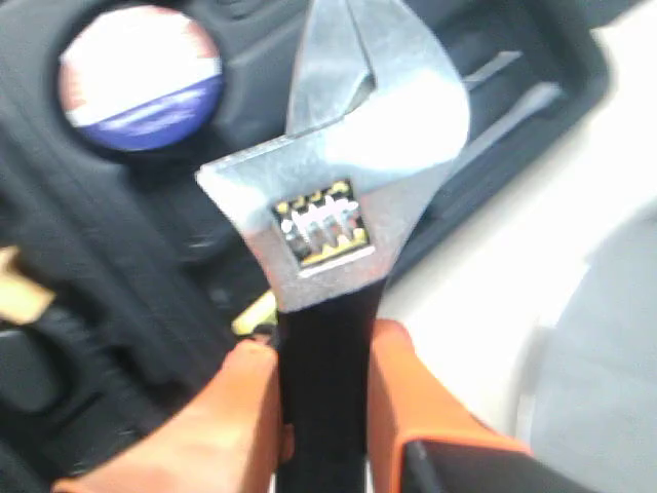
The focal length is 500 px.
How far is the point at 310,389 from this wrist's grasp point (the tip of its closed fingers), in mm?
15

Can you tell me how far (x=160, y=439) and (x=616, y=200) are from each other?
277 mm

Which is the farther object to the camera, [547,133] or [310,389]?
[547,133]

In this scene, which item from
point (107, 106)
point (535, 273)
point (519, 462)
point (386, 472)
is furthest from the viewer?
point (535, 273)

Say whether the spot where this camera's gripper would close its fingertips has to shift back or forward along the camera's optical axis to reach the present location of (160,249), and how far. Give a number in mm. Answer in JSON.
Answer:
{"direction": "forward", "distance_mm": 74}

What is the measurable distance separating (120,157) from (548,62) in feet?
0.67

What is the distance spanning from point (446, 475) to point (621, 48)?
0.961 ft

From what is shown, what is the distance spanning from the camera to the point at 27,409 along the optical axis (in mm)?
195

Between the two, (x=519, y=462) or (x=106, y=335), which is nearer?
(x=519, y=462)

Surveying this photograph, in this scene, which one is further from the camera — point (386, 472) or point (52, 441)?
point (52, 441)

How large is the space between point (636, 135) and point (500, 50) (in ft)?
0.34

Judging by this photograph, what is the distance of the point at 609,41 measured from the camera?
0.28 meters

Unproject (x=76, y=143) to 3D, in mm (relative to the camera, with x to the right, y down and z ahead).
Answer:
(-92, -29, 187)

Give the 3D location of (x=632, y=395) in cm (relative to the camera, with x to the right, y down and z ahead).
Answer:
(16.6, 9.4, 27.8)

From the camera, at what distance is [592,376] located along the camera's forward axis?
0.27m

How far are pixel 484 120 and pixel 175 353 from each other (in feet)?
0.56

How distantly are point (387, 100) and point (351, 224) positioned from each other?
0.02m

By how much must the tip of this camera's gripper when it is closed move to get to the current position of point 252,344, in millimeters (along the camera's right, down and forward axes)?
(-15, -8, -18)

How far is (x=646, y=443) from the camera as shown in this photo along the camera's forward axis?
0.28 meters

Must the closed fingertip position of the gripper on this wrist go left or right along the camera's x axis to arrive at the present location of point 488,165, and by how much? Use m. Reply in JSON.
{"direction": "right", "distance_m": 0.075}

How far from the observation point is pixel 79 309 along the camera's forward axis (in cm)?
19.6

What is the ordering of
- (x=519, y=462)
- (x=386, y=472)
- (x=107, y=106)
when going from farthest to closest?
(x=107, y=106), (x=386, y=472), (x=519, y=462)

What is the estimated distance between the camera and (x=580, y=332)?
0.27 metres

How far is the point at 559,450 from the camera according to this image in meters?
0.26

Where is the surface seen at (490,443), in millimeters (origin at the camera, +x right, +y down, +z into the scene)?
(23, 31, 71)

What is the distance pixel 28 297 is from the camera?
186 mm

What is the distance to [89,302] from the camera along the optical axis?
19.3cm
